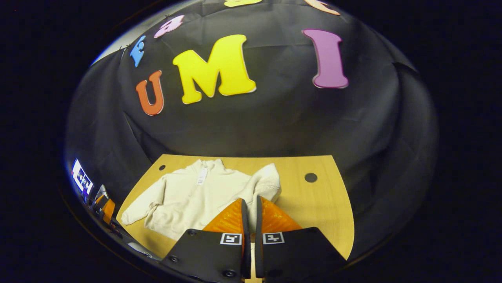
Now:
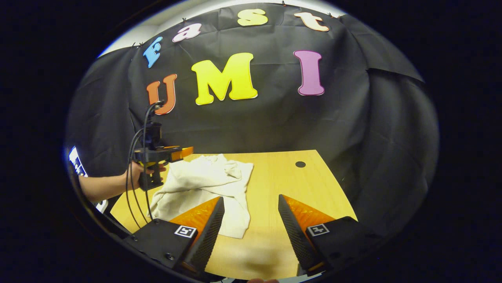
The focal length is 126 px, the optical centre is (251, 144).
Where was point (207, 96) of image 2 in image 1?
[193, 93]
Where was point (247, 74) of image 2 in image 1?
[239, 61]
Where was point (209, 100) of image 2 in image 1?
[196, 98]
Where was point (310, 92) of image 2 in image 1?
[329, 83]
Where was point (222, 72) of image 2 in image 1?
[207, 61]
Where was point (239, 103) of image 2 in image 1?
[234, 99]
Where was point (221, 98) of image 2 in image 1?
[210, 94]
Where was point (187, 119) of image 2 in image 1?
[178, 120]
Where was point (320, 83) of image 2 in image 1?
[343, 73]
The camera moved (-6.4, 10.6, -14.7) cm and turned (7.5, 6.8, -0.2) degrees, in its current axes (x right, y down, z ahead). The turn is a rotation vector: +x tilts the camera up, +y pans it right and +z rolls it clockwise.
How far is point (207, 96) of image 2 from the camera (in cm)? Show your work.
Match in image 1: (193, 93)
Lens distortion: too large to triangulate
Depth ≈ 62.5 cm
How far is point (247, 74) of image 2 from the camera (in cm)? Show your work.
Match in image 1: (239, 61)
Lens distortion: too large to triangulate
Depth ≈ 55.1 cm
